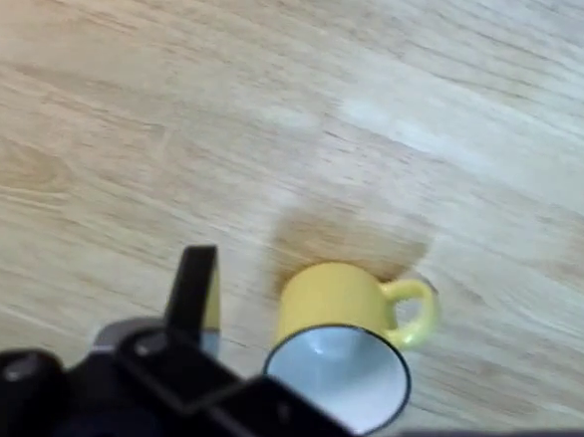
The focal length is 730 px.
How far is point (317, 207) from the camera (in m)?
0.517
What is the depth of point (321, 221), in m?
0.521
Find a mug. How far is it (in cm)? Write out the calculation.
Location: (315, 348)
Opposite edges: (279, 316), (405, 363)
Size in the image = √((405 − 279)² + (363 − 316)²) = 134 px
Real size ≈ 8.9 cm
Depth = focal length × real size / size in the image = 730 × 8.9 / 134 = 48.5 cm
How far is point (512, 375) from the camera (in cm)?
57.0
